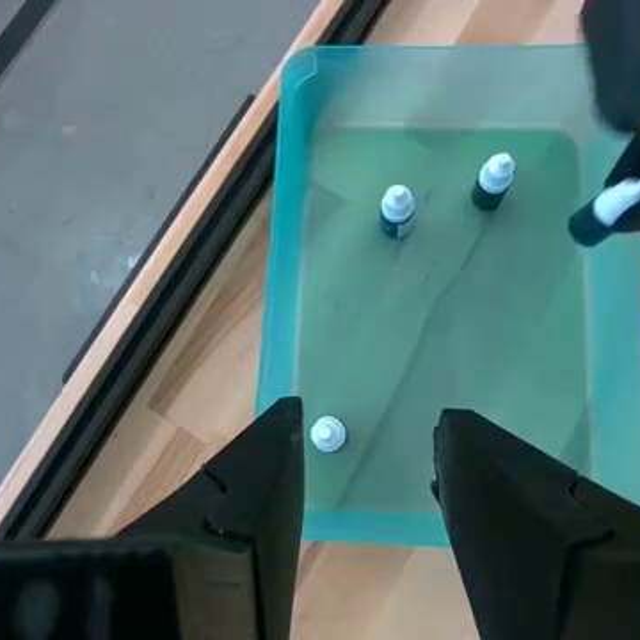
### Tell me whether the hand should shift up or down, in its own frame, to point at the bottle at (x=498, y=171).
You'd move up.

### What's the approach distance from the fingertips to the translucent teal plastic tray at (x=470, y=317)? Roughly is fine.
Something like 225 mm.

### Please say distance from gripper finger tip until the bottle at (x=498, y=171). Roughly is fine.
I'd put it at 245 mm.

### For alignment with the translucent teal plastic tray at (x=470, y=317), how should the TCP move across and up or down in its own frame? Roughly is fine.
Go 76 mm right and 56 mm down.

